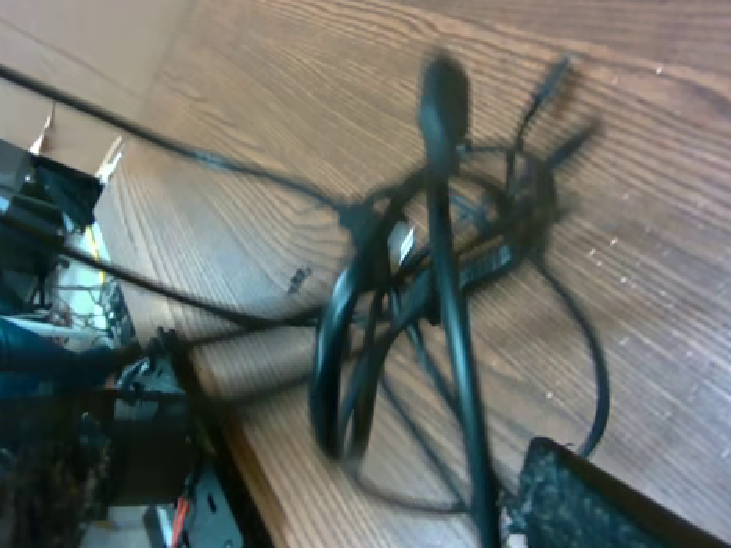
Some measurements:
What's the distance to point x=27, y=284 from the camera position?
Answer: approximately 3455 mm
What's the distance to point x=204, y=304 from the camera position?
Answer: approximately 489 mm
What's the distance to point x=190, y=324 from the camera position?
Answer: approximately 498 mm
